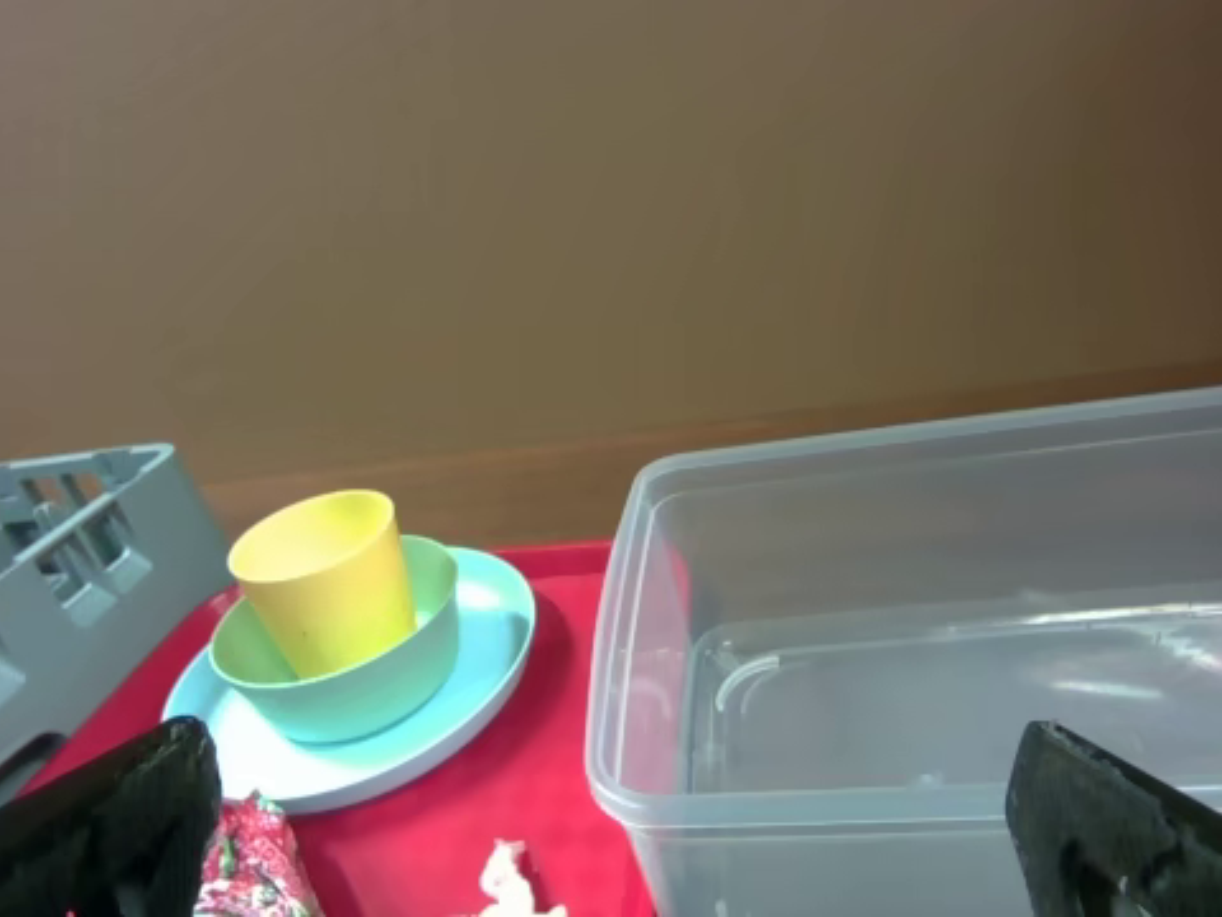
Assuming grippers parked at each side edge of the image and the closer one picks things up, will the left gripper pick up the yellow cup?
yes
Splitting the photo down the middle, which half would be safe to throw away if the part of the red tray near (398,849) is needed, left or right?
right
